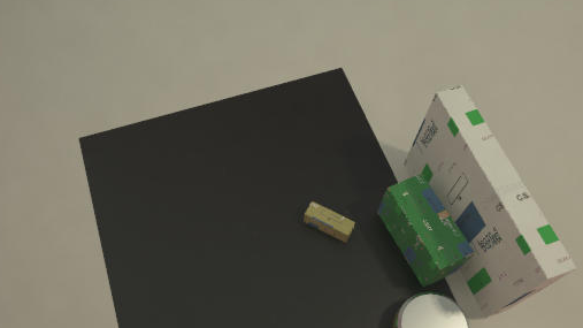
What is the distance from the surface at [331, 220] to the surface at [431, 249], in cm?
13.2cm.
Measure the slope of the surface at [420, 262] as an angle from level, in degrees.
90°.
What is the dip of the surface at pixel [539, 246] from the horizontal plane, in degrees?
0°.
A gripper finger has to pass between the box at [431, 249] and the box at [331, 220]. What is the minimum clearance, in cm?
4.2cm.
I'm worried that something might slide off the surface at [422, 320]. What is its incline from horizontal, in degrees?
0°.
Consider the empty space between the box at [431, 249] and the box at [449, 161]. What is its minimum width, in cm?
0.6cm.
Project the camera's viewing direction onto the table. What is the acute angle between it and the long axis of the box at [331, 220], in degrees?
65°.
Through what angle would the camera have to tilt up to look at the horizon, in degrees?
60°.
